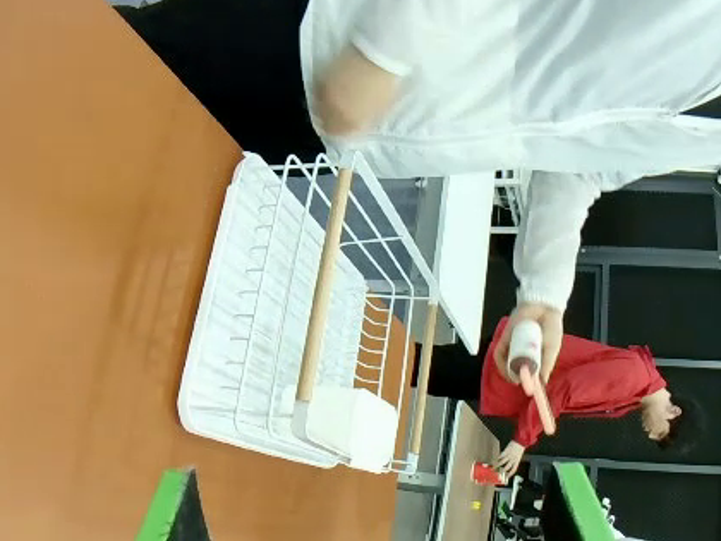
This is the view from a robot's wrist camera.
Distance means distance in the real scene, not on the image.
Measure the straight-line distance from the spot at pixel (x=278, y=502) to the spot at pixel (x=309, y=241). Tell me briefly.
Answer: 0.353 m
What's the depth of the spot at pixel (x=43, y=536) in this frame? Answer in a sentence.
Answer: The spot at pixel (x=43, y=536) sits about 0.402 m away.
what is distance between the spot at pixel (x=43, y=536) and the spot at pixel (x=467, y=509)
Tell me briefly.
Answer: Around 1.698 m.
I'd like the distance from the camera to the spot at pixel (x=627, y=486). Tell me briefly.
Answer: Close to 2.765 m.
